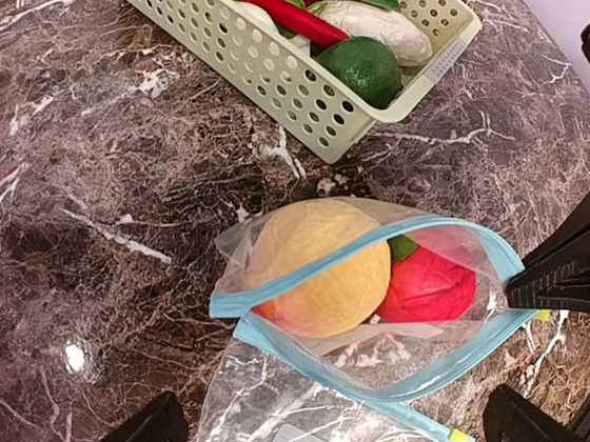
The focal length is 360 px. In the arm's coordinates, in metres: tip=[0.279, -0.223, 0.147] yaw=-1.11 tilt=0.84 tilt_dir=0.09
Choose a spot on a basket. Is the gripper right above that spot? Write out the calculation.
Basket: at (270, 71)
Where the gripper would land: (256, 377)
Error right in the picture ≈ -0.009 m (as if seen from straight overhead; perspective puts the point's pixel right of the landing spot)
Error up in the picture ≈ 0.190 m
Picture right, in the arm's axes = (cos(yaw), sin(yaw)) = (cos(-1.11), sin(-1.11)) = (0.445, -0.896)
Picture up, in the arm's axes = (-sin(yaw), cos(yaw)) = (0.896, 0.445)
Move = error right * picture right + error up * picture up = -0.009 * (0.445, -0.896) + 0.190 * (0.896, 0.445) = (0.166, 0.093) m
New position = tip + move = (0.279, -0.223) + (0.166, 0.093) = (0.445, -0.130) m
Length of the move = sqrt(0.166^2 + 0.093^2) = 0.190 m
Lined up (within 0.02 m)? 0.190 >= 0.02, so no
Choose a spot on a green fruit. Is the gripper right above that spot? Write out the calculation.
Green fruit: at (361, 62)
Where the gripper would land: (256, 377)
Error right in the picture ≈ 0.049 m
Error up in the picture ≈ 0.200 m
Picture right, in the arm's axes = (cos(yaw), sin(yaw)) = (cos(-1.11), sin(-1.11)) = (0.445, -0.896)
Picture up, in the arm's axes = (-sin(yaw), cos(yaw)) = (0.896, 0.445)
Move = error right * picture right + error up * picture up = 0.049 * (0.445, -0.896) + 0.200 * (0.896, 0.445) = (0.201, 0.045) m
New position = tip + move = (0.279, -0.223) + (0.201, 0.045) = (0.480, -0.178) m
Length of the move = sqrt(0.201^2 + 0.045^2) = 0.206 m
Lined up (within 0.02 m)? 0.206 >= 0.02, so no
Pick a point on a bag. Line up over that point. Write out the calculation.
Bag: at (319, 289)
Where the gripper would land: (256, 377)
Error right in the picture ≈ 0.018 m
Error up in the picture ≈ 0.047 m
Picture right, in the arm's axes = (cos(yaw), sin(yaw)) = (cos(-1.11), sin(-1.11)) = (0.445, -0.896)
Picture up, in the arm's axes = (-sin(yaw), cos(yaw)) = (0.896, 0.445)
Move = error right * picture right + error up * picture up = 0.018 * (0.445, -0.896) + 0.047 * (0.896, 0.445) = (0.050, 0.005) m
New position = tip + move = (0.279, -0.223) + (0.050, 0.005) = (0.329, -0.218) m
Length of the move = sqrt(0.050^2 + 0.005^2) = 0.050 m
Lined up before the move (within 0.02 m)? 0.050 >= 0.02, so no
